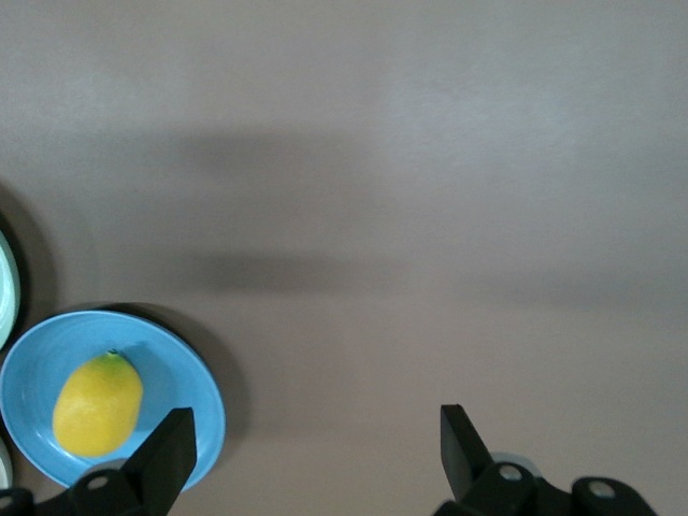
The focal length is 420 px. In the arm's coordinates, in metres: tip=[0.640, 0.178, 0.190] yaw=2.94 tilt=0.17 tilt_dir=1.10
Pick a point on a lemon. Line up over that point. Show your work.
Lemon: at (99, 402)
Spot straight below the gripper: (341, 267)
Offset right in the picture: about -0.190 m
Offset up in the picture: about -0.094 m
Picture right, in the arm's axes = (cos(yaw), sin(yaw)) = (cos(2.94), sin(2.94)) = (-0.980, 0.200)
Picture up, in the arm's axes = (-sin(yaw), cos(yaw)) = (-0.200, -0.980)
Move = offset right * picture right + offset up * picture up = -0.190 * (-0.980, 0.200) + (-0.094) * (-0.200, -0.980) = (0.205, 0.054) m
Goal = tip + move = (0.640, 0.178) + (0.205, 0.054) = (0.845, 0.232) m
Length of the move = sqrt(0.205^2 + 0.054^2) = 0.212 m
Lined up already (within 0.02 m)? 0.212 >= 0.02, so no
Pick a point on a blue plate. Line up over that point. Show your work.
Blue plate: at (66, 341)
Spot straight below the gripper: (341, 267)
Offset right in the picture: about -0.246 m
Offset up in the picture: about -0.066 m
Picture right, in the arm's axes = (cos(yaw), sin(yaw)) = (cos(2.94), sin(2.94)) = (-0.980, 0.200)
Picture up, in the arm's axes = (-sin(yaw), cos(yaw)) = (-0.200, -0.980)
Move = offset right * picture right + offset up * picture up = -0.246 * (-0.980, 0.200) + (-0.066) * (-0.200, -0.980) = (0.254, 0.015) m
Goal = tip + move = (0.640, 0.178) + (0.254, 0.015) = (0.894, 0.193) m
Length of the move = sqrt(0.254^2 + 0.015^2) = 0.254 m
Lined up already (within 0.02 m)? 0.254 >= 0.02, so no
